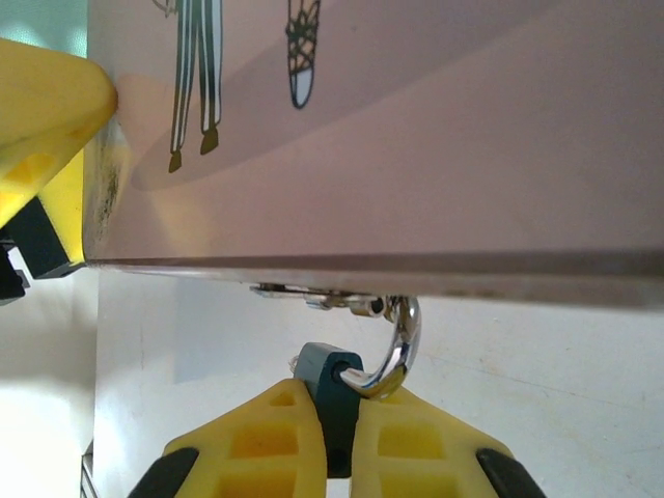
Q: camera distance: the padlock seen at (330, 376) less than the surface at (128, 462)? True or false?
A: True
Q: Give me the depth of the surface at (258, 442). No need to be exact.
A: 7 cm
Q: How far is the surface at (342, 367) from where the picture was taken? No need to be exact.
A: 8 cm
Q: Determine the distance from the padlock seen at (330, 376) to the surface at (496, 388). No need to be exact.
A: 5 cm
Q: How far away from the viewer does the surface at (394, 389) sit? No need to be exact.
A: 8 cm
